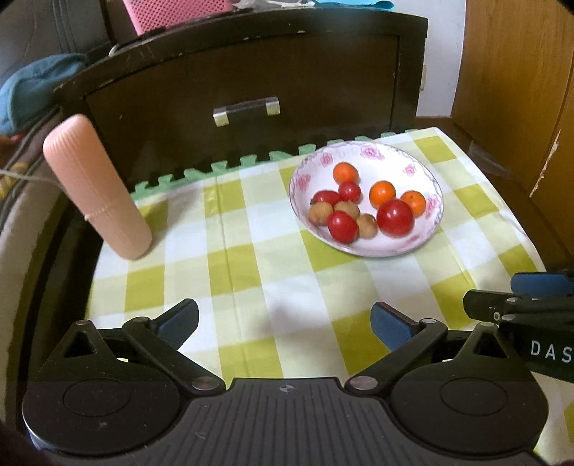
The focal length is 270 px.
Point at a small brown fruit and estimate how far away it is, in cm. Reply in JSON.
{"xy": [319, 211], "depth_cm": 28.3}
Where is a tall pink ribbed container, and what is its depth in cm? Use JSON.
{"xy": [74, 152], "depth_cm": 18.0}
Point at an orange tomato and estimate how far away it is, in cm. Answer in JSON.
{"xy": [415, 199], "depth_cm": 28.2}
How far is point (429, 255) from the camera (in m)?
0.277
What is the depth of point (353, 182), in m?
0.307
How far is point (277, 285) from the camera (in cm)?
27.9
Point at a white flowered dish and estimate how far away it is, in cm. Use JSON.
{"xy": [377, 162], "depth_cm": 34.8}
